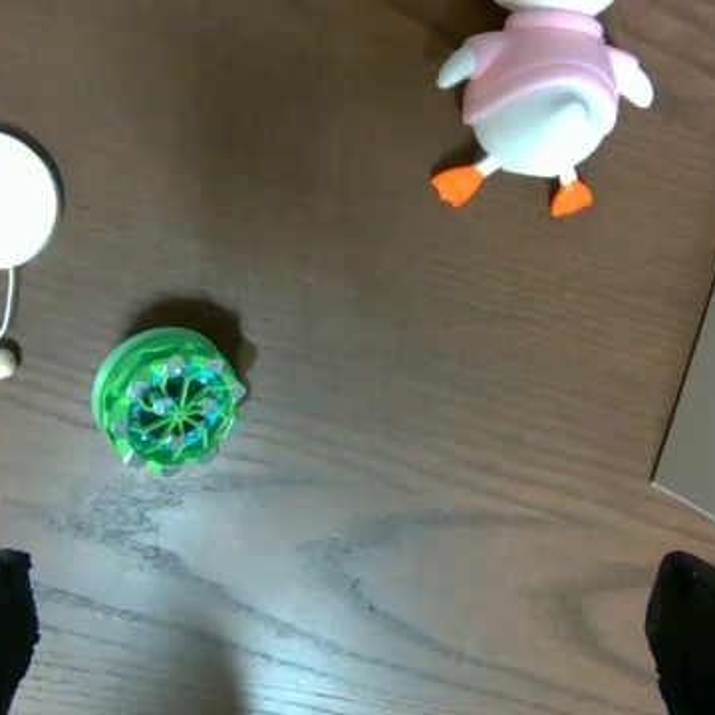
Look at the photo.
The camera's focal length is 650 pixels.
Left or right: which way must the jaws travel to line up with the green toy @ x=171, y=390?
left
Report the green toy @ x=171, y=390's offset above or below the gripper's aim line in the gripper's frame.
down: 38 mm
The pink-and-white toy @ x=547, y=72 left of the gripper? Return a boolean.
false
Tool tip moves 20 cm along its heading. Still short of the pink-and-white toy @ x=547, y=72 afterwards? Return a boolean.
false
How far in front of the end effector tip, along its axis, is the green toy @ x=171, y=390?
129 mm
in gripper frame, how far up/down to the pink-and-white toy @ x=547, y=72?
up: 64 mm
